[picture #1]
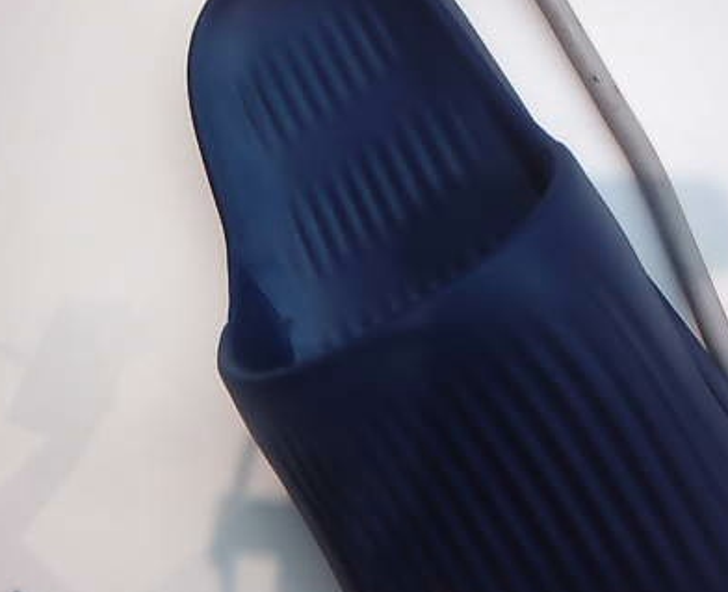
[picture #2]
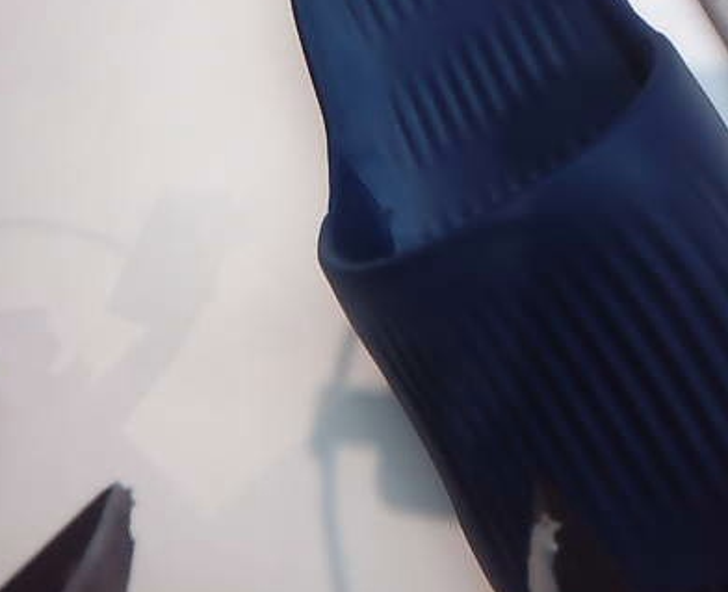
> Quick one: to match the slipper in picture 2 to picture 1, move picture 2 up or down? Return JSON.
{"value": "down"}
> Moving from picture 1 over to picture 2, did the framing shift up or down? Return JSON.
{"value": "down"}
